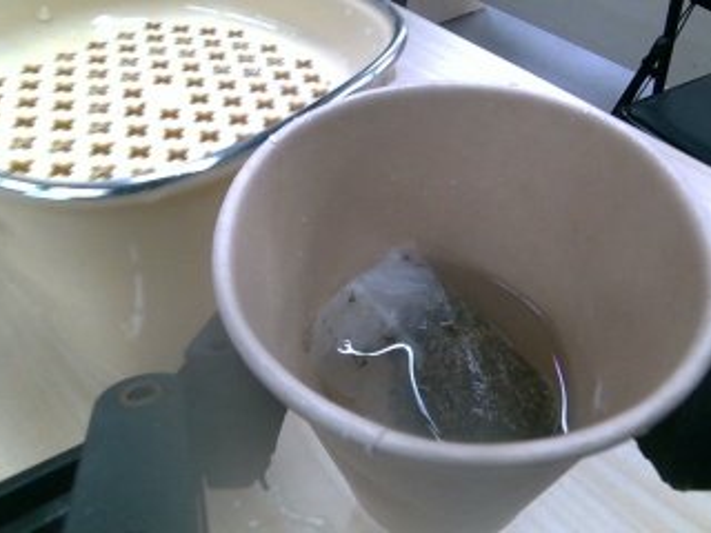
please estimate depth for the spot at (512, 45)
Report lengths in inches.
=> ~74.1 inches
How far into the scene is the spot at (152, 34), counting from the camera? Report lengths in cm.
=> ~20.2 centimeters
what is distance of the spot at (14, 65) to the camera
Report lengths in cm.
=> ~17.9 centimeters
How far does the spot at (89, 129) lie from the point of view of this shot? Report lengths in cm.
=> ~15.9 centimeters
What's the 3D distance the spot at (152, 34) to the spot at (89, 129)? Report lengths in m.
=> ~0.067 meters
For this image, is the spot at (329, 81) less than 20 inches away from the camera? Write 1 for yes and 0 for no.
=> 1
